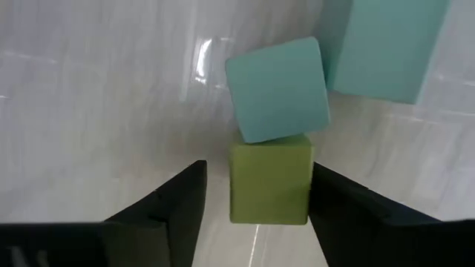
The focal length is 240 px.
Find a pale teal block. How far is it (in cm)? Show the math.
Location: (276, 80)
Endpoints: (232, 100), (323, 81)
Size in the image = √((323 − 232)² + (100 − 81)²) = 93 px
Actual size ≈ 3.2 cm
Depth = focal length × actual size ÷ size in the image = 240 × 3.2 ÷ 93 = 8.3 cm
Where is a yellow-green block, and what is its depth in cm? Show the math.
Location: (271, 164)
Endpoints: (271, 141), (271, 223)
Size in the image = 223 − 141 = 82 px
Actual size ≈ 3.1 cm
Depth = focal length × actual size ÷ size in the image = 240 × 3.1 ÷ 82 = 9.1 cm
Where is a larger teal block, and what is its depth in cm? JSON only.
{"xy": [376, 33], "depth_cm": 8.0}
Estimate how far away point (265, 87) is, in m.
0.083
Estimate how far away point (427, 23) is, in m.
0.076
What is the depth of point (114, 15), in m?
0.109
